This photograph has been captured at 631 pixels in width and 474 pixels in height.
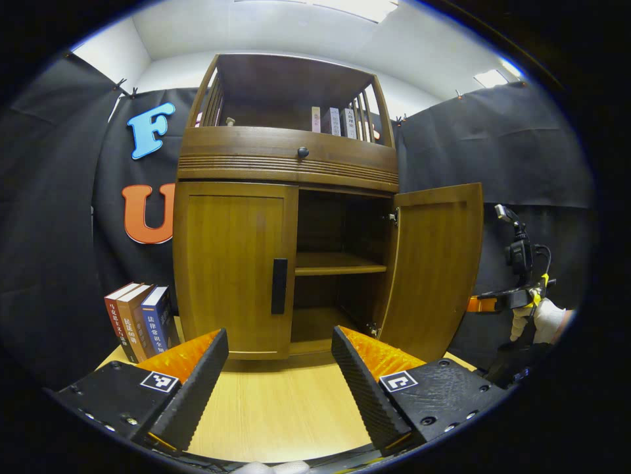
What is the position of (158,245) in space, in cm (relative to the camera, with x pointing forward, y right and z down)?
(74.0, -69.0, 4.3)

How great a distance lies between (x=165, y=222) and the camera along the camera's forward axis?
74.9 centimetres

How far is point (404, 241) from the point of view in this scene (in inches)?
20.93

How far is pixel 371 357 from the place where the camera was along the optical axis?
10.5 cm

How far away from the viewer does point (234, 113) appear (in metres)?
0.74

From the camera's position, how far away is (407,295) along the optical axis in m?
0.51

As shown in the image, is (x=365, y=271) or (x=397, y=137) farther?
(x=397, y=137)

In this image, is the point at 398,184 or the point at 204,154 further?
the point at 398,184

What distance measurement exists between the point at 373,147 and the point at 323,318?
71.3 centimetres

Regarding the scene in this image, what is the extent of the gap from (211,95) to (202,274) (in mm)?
659

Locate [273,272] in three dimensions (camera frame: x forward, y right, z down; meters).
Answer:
(0.473, -0.095, 0.095)

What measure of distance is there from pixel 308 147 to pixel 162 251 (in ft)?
2.58

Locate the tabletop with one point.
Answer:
(275, 408)

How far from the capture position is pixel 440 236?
1.362 ft

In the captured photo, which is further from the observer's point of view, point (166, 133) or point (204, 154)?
point (166, 133)

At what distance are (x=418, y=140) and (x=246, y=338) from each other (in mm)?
1526

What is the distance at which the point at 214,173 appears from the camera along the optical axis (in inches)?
16.15

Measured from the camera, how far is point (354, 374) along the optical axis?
0.322ft
